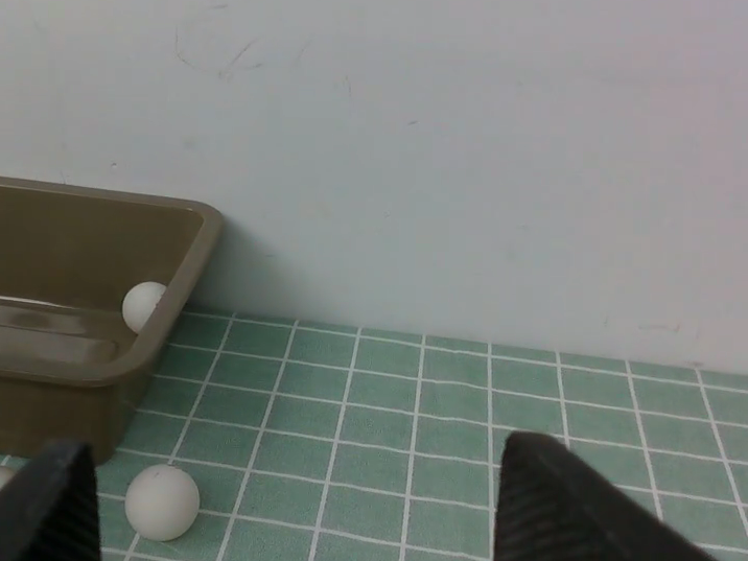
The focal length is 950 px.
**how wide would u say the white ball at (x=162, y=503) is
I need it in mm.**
39 millimetres

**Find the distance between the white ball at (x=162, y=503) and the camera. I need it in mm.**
503 millimetres

